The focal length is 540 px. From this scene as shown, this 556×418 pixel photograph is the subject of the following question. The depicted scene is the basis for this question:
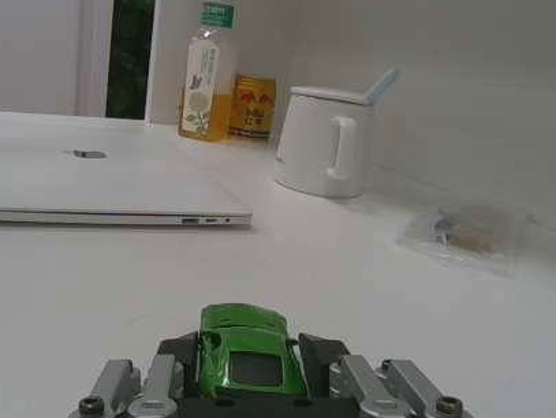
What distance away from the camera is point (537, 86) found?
59.2 cm

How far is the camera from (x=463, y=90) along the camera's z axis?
66.3 centimetres

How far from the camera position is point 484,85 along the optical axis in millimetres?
640

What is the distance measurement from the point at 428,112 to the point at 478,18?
12.1 centimetres

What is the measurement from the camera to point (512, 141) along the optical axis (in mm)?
614

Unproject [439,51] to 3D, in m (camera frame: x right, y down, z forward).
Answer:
(0.197, -0.195, 0.690)

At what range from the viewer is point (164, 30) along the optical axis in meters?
0.829

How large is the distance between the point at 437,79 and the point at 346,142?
0.232 metres

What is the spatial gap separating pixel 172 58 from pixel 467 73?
44.5 centimetres

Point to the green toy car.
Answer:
[247, 349]

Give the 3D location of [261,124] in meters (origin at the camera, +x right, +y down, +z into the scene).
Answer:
(-0.028, -0.128, 0.825)

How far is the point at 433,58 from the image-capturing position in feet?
2.290

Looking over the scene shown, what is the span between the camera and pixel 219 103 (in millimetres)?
755

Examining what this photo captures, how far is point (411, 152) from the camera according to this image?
2.387 ft

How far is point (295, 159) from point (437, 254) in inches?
7.22
